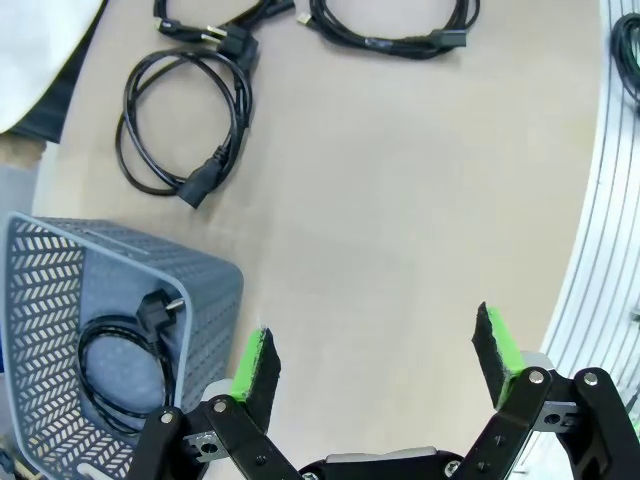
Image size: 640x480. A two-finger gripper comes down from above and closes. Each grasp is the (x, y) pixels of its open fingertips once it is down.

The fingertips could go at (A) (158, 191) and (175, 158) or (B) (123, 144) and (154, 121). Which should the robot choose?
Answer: B

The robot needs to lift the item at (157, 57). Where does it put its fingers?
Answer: [[192, 90], [220, 15]]

